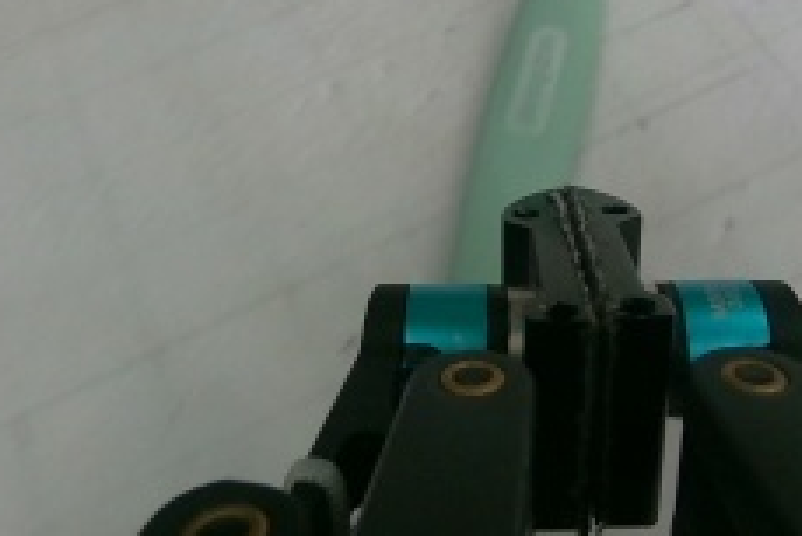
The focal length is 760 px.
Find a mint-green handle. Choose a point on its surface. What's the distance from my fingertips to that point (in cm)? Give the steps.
Where the fingertips would meet: at (545, 271), depth ≈ 11.2 cm
Mint-green handle: at (534, 113), depth ≈ 14.2 cm
Forward = object depth - fingertip depth = 14.2 - 11.2 = 3.0 cm
Right of the fingertips ≈ 0.0 cm
Down from the fingertips ≈ -2.8 cm
Straight-line distance = √(forward² + right² + down²) = √(3.0² + 0.0² + (-2.8)²) = 4.1 cm
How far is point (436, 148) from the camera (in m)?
0.14
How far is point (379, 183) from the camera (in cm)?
13.9
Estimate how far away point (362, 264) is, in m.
0.13
